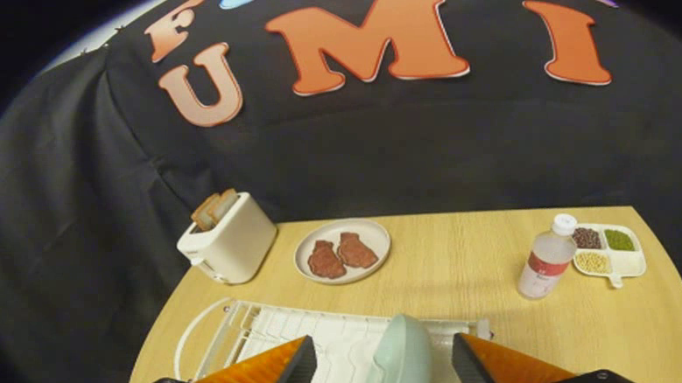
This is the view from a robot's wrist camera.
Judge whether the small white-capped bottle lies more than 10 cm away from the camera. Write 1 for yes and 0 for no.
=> 1
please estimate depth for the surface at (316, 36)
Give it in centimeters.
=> 45.5 cm
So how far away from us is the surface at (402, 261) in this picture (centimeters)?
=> 48.5 cm
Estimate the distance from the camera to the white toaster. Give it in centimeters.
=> 52.6 cm
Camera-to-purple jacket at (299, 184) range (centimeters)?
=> I can't see the purple jacket here.
